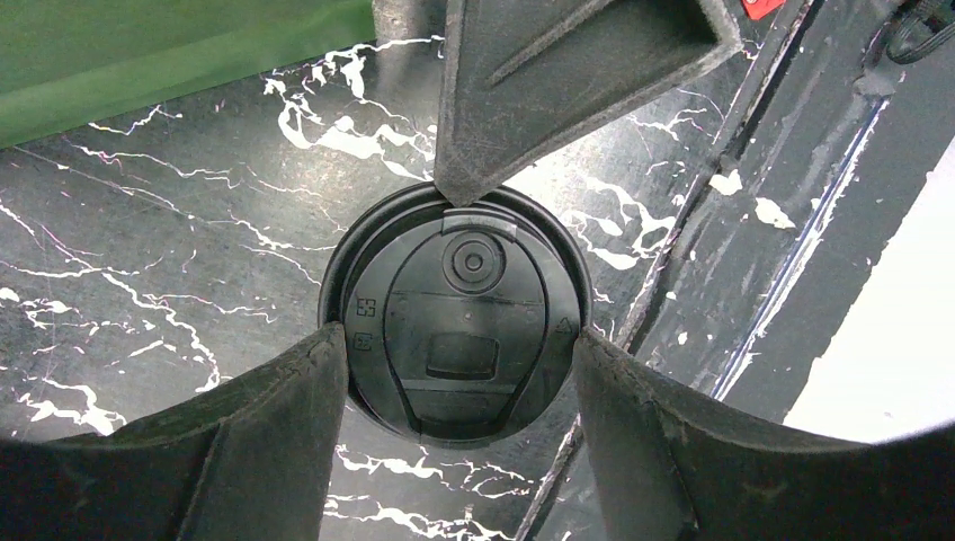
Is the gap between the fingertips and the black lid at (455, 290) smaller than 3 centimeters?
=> Yes
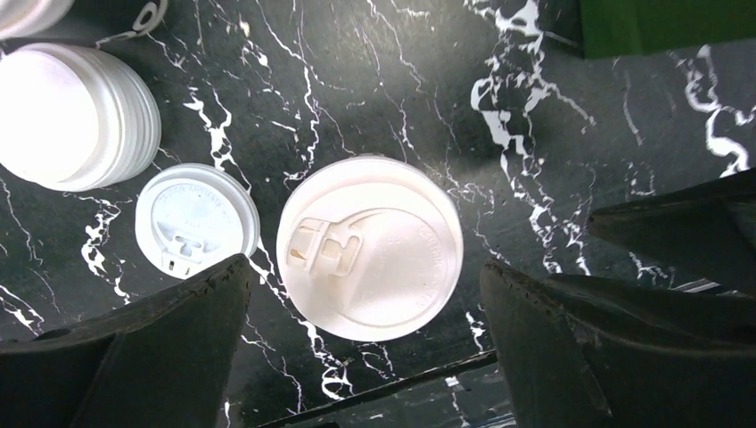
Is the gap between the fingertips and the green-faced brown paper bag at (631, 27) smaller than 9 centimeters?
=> No
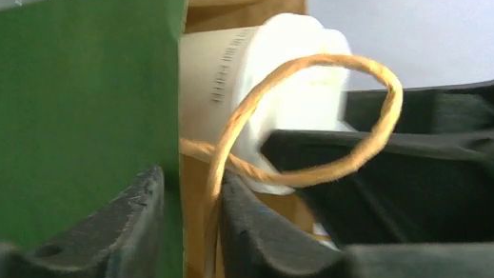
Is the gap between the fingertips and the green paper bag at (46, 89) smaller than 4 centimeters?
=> No
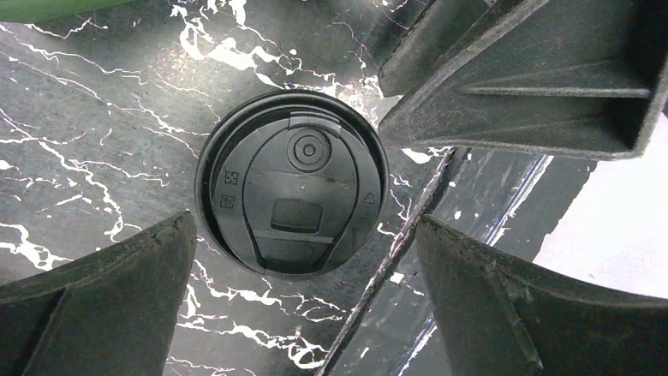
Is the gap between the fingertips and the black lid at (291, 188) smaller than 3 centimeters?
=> Yes
